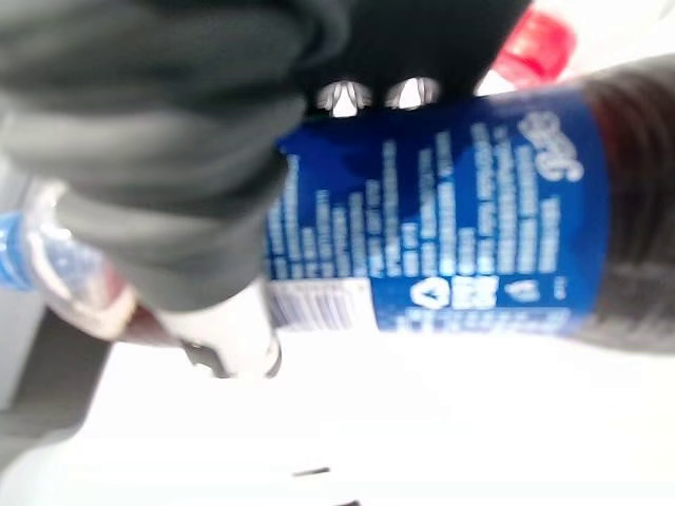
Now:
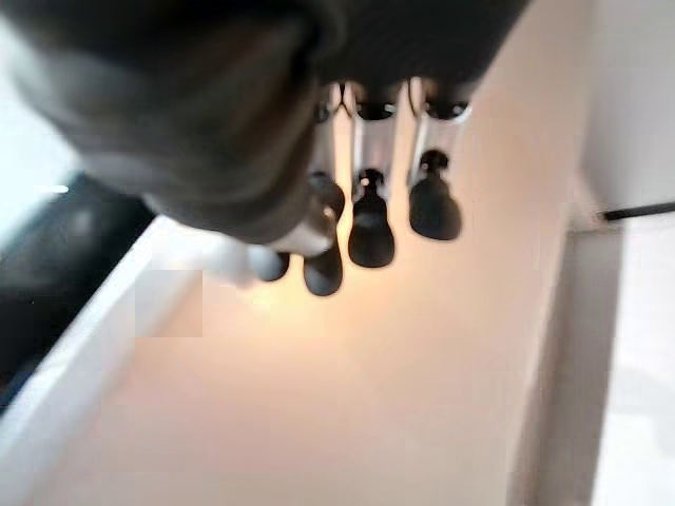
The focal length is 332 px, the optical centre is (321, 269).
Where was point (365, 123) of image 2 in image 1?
moved
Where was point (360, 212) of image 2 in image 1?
moved
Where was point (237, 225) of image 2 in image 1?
on the gripper
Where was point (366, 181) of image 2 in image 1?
moved
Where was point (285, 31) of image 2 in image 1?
on the gripper
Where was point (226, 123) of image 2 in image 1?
on the gripper
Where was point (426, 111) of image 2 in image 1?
moved
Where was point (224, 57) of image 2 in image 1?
on the gripper
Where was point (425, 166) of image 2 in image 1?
moved
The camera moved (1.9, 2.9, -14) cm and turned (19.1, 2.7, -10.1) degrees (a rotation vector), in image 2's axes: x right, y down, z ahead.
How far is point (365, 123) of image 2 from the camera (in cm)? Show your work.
Same point in image 1: it moved, so can't triangulate
Depth ≈ 11.7 cm
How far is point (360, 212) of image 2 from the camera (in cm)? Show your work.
Same point in image 1: it moved, so can't triangulate
Depth ≈ 12.1 cm
